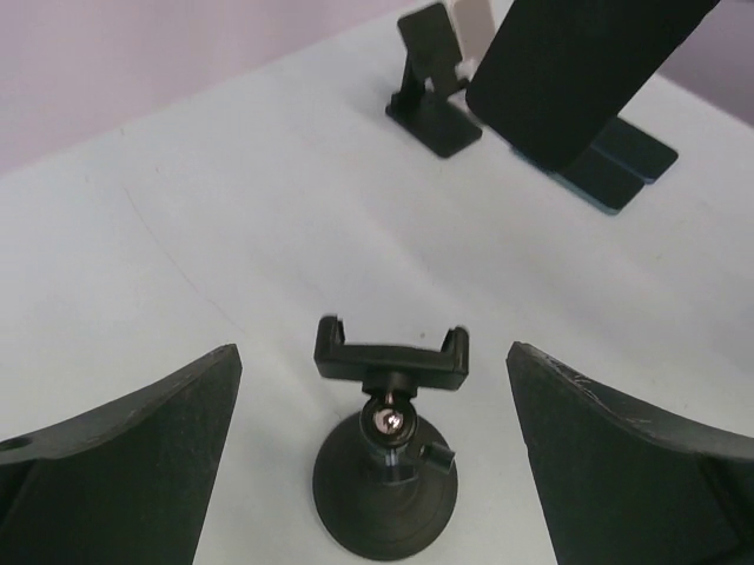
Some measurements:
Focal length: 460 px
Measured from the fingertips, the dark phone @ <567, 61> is 6.4 inches away.
